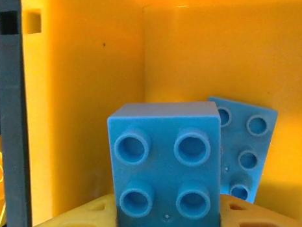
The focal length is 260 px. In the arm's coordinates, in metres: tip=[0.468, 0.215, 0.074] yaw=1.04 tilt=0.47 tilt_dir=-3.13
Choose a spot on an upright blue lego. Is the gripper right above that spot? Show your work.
Upright blue lego: pixel (165, 184)
Spot straight below the gripper: (169, 209)
Gap right in the image ≈ 0.004 m
Gap up in the image ≈ 0.017 m
Image right, in the arm's axes = (cos(yaw), sin(yaw)) = (cos(1.04), sin(1.04)) = (0.506, 0.862)
Image up, in the arm's axes = (-sin(yaw), cos(yaw)) = (-0.862, 0.506)
Move = gap right * image right + gap up * image up = 0.004 * (0.506, 0.862) + 0.017 * (-0.862, 0.506) = (-0.013, 0.012) m
New position = tip + move = (0.468, 0.215) + (-0.013, 0.012) = (0.455, 0.227) m
Length of the move = sqrt((-0.013)^2 + 0.012^2) = 0.018 m
Lined up (within 0.02 m)? 0.018 < 0.02, so yes
